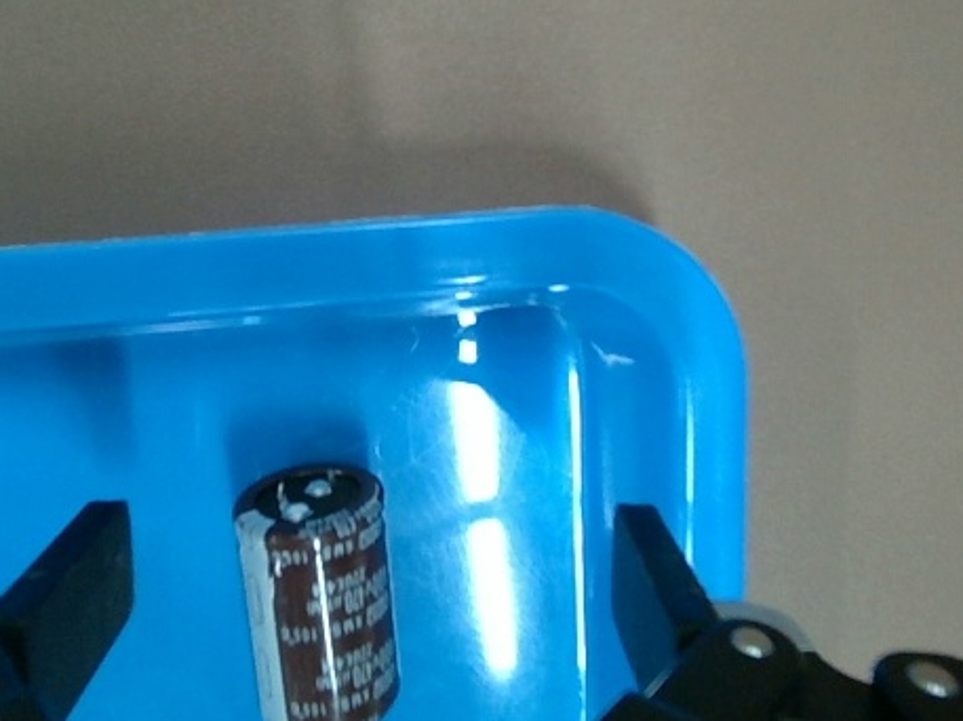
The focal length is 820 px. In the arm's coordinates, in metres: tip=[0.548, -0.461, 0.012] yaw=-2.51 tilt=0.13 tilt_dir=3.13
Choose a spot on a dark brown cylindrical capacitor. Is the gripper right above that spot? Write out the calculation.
Dark brown cylindrical capacitor: pixel (317, 610)
Where the gripper would land: (372, 549)
Offset right in the image ≈ -0.011 m
Offset up in the image ≈ -0.005 m
Image right, in the arm's axes = (cos(yaw), sin(yaw)) = (cos(-2.51), sin(-2.51)) = (-0.807, -0.590)
Image up, in the arm's axes = (-sin(yaw), cos(yaw)) = (0.590, -0.807)
Move = offset right × image right + offset up × image up = -0.011 × (-0.807, -0.590) + (-0.005) × (0.590, -0.807) = (0.006, 0.011) m
Target = tip + move = (0.548, -0.461) + (0.006, 0.011) = (0.554, -0.450) m
Distance to move = √(0.006² + 0.011²) = 0.013 m
Lined up (within 0.02 m)? 0.013 < 0.02, so yes
